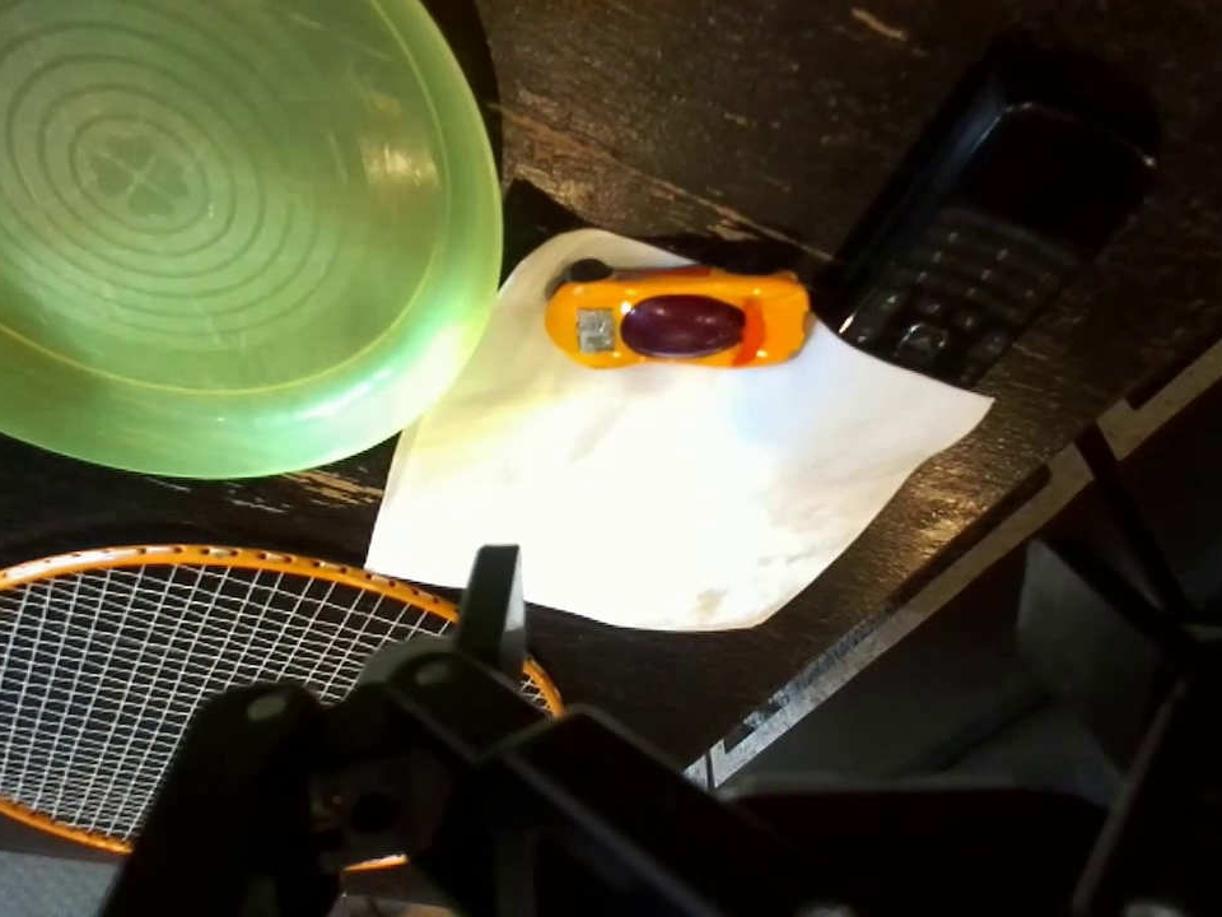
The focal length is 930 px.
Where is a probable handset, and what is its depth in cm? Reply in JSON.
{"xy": [990, 237], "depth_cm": 24.2}
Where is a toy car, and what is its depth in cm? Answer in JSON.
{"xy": [680, 319], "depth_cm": 26.2}
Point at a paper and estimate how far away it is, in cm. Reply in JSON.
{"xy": [657, 511], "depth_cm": 32.6}
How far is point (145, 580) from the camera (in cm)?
35.8
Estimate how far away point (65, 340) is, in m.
0.28
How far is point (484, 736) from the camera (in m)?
0.10
